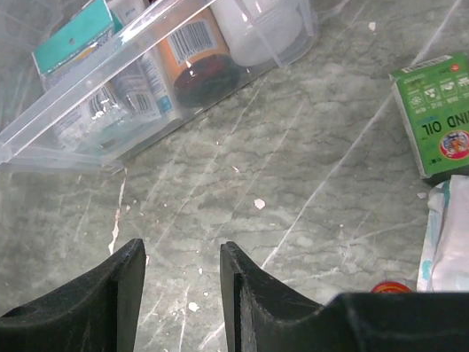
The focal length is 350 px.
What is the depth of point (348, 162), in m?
0.220
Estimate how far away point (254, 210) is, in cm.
24.7
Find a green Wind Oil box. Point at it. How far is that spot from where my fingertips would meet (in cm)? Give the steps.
Where the fingertips would meet: at (188, 245), depth ~ 14.9 cm
Green Wind Oil box: at (432, 89), depth ~ 18.3 cm
Ahead = object depth - fingertip depth = 18.3 - 14.9 = 3.4 cm
Right of the fingertips ~ 12.8 cm
Down from the fingertips ~ -7.9 cm
Total distance = sqrt(ahead**2 + right**2 + down**2) = sqrt(3.4**2 + 12.8**2 + (-7.9)**2) = 15.4 cm
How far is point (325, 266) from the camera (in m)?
0.227
